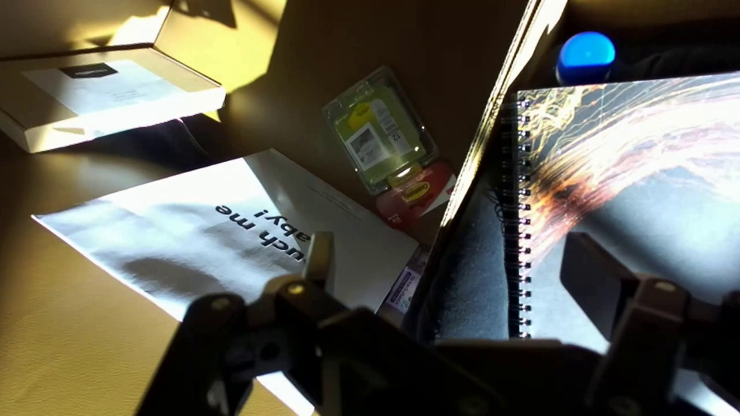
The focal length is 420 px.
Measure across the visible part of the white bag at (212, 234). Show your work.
True span ≈ 32.0 cm
Edges: (68, 242), (388, 226)
Apparent span = √((388 - 68)² + (242 - 226)²) = 320 px
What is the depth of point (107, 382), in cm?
25.2
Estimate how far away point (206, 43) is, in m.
0.615
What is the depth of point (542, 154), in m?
0.250
